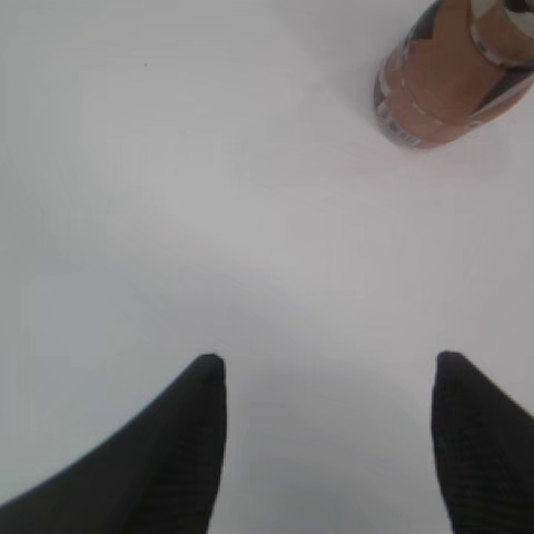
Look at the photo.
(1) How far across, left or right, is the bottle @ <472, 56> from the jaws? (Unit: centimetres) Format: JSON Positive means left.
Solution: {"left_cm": -5.3}
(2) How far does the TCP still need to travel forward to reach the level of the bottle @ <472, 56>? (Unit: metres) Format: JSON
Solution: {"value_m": 0.117}
